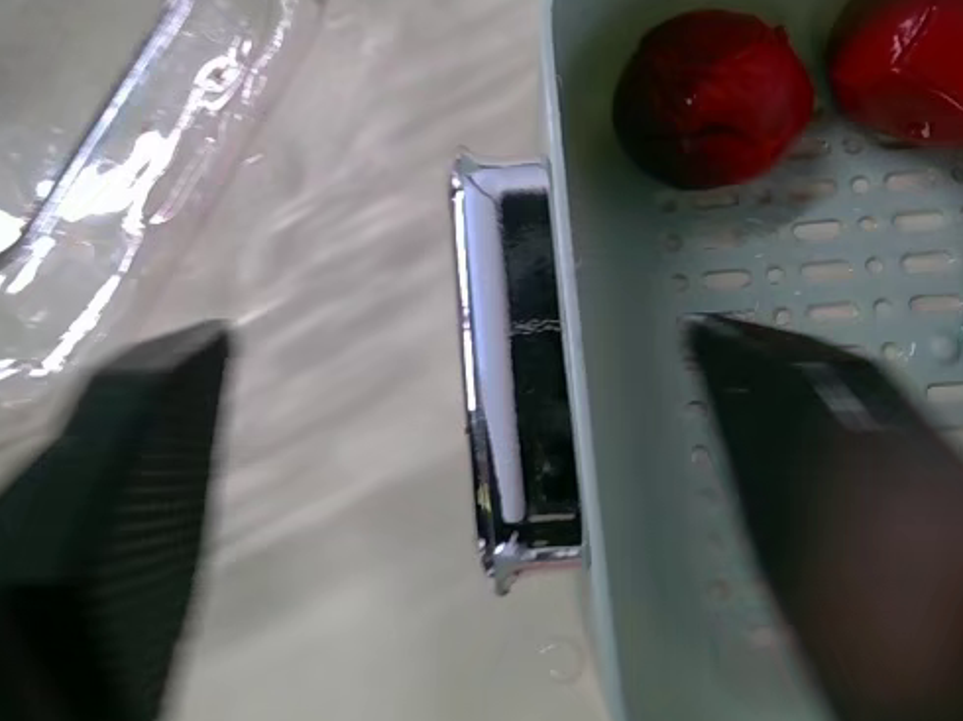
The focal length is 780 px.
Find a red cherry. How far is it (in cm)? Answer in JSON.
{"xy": [714, 93], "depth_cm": 12.6}
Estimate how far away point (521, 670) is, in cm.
13.2
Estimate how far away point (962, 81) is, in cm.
12.2
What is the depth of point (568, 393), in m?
0.085
